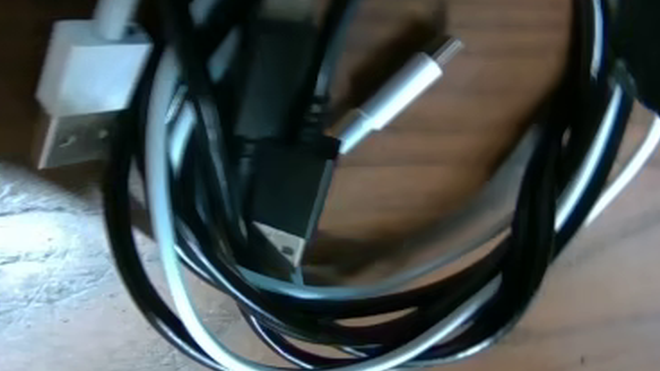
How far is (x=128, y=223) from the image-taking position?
9.9 centimetres

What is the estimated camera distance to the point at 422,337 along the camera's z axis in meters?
0.130

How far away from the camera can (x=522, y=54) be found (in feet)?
0.445

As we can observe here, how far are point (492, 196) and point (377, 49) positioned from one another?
0.188ft

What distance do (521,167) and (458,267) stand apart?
1.25 inches

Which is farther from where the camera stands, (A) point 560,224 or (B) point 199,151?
(A) point 560,224

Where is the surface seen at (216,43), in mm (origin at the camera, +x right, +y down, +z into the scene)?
(-18, -23, 93)

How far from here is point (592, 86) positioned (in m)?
0.139

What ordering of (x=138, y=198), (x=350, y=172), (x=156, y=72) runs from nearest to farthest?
(x=156, y=72)
(x=138, y=198)
(x=350, y=172)

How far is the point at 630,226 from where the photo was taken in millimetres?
192

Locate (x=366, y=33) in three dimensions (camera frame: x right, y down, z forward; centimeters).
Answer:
(0.7, -2.9, 11.5)

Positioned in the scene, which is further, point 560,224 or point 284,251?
point 560,224

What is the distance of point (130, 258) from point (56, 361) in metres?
0.041

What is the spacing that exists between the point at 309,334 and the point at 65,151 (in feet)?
0.202

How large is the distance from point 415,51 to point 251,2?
0.137ft

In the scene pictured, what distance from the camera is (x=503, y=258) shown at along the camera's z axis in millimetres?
134

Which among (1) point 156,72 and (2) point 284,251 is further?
(2) point 284,251

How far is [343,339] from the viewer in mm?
126

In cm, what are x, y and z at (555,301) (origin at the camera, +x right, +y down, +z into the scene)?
(7.2, 3.8, 19.6)

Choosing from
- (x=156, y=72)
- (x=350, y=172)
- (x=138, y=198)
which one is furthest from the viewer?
(x=350, y=172)

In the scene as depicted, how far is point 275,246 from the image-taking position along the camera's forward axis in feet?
0.363

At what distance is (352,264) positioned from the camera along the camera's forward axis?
14.6 cm

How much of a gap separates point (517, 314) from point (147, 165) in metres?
0.090
